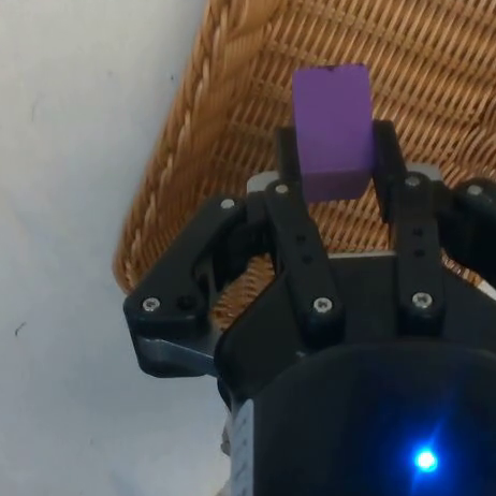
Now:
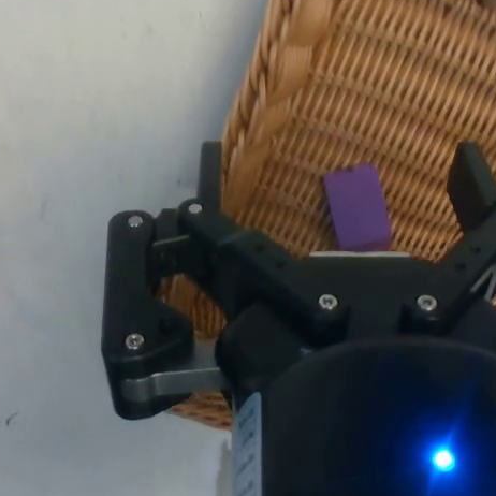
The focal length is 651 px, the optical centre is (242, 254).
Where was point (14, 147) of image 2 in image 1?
[1, 46]
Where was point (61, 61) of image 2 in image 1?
out of view
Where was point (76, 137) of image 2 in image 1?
[64, 34]
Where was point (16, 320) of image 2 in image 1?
[17, 230]
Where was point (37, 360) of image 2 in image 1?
[40, 272]
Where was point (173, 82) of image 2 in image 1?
out of view
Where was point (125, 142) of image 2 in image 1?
[114, 39]
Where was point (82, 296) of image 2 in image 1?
[80, 207]
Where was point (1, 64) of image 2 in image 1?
out of view
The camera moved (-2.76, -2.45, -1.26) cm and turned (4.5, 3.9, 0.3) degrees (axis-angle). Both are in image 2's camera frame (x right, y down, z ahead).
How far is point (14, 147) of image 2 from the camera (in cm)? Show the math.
Match in image 1: (1, 46)
Lens distortion: small
With the camera's turn undone = (1, 46) rotated by (-4.5, -3.9, -0.3) degrees = (-46, 98)
Parallax in x = -46 - 14 = -60 px
Pixels from centre = -46 - 242 = -288 px
Depth = (focal length × move right - pixels from centre × move ahead) / parallax = (651 × (-2.76) - (-288) × (-1.26)) / (-60) = (-1796.76 - 362.88) / (-60) = -2159.64 / (-60) = 36.0 cm
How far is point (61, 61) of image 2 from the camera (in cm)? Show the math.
Match in image 1: out of view, so can't triangulate
Estimated depth ≈ 34.7 cm
